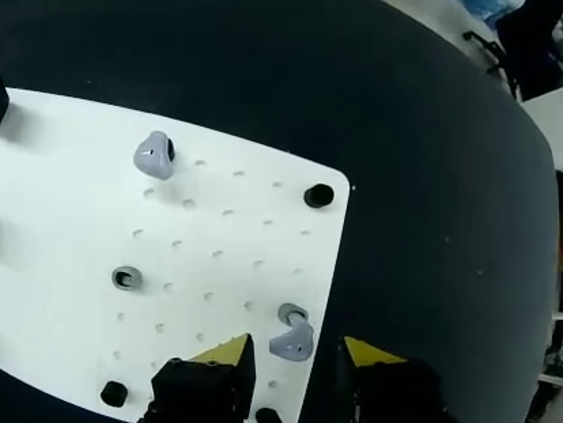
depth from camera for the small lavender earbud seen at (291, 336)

0.105 m

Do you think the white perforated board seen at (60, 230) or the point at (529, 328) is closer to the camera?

The white perforated board seen at (60, 230)

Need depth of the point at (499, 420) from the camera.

0.196 m

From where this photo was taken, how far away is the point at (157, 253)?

0.124 m

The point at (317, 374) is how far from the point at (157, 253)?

0.109 m

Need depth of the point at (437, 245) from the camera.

0.181 m

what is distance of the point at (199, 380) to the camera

0.069 m

